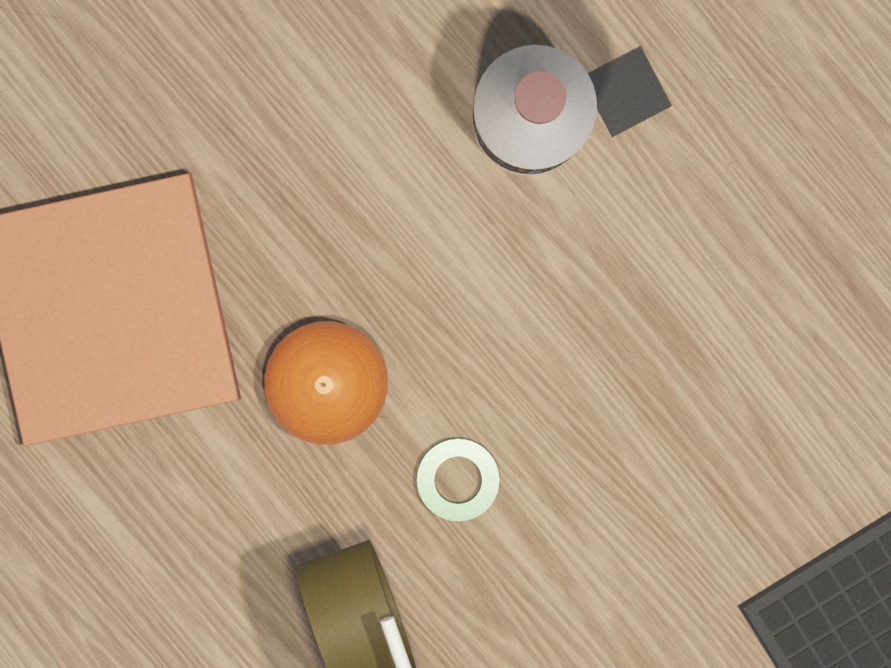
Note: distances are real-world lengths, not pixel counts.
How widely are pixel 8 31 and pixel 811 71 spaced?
1.781 feet

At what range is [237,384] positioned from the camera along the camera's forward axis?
218.8cm

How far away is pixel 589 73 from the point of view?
7.160 feet

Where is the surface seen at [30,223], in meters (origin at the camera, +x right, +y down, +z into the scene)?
(-0.277, -0.074, 2.161)

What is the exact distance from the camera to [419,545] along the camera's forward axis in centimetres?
219.3

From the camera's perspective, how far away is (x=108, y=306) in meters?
2.16

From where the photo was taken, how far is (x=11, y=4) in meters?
2.19

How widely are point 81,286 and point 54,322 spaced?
30 mm

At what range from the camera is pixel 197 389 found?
2.16 metres

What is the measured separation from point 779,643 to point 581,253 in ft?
0.97

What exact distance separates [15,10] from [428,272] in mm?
330

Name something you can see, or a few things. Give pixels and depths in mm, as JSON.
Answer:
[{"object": "tile", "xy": [627, 92], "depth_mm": 2183}]

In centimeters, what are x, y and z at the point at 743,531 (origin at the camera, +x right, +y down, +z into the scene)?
(20.2, 13.4, 219.3)

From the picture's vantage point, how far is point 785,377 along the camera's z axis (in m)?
2.19

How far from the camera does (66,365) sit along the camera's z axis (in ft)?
7.10
